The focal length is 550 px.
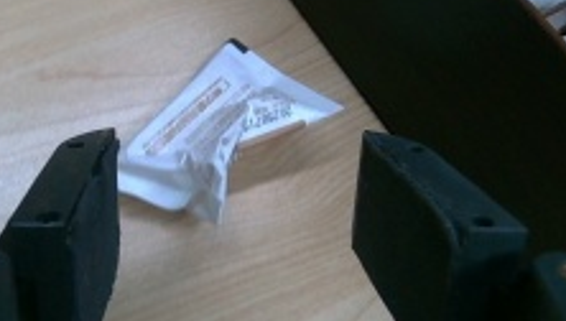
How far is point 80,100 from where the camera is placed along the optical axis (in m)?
0.153

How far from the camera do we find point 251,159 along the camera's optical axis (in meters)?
0.166

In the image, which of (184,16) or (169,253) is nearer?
(169,253)

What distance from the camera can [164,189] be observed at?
14.4cm

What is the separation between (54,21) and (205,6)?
0.050m

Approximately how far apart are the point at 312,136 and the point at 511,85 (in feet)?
0.186

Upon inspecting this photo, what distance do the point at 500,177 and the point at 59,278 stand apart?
12.5cm

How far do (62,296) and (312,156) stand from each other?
0.112m

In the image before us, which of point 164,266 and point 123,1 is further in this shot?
point 123,1

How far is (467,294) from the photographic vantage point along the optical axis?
0.077 metres

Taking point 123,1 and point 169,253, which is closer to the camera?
point 169,253

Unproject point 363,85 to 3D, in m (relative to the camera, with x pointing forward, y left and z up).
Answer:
(0.187, -0.025, 0.025)

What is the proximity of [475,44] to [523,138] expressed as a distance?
0.086 feet

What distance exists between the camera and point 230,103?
163mm

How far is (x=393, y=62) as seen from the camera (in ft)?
0.563

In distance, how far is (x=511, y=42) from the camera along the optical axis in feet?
0.460

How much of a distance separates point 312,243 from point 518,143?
59 millimetres

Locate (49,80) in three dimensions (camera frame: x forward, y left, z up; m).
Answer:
(0.152, 0.068, 0.023)

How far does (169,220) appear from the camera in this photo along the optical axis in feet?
0.489

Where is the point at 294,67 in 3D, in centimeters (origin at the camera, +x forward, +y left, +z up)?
(18.6, -0.3, 3.1)

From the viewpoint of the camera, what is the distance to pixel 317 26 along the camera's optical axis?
191mm
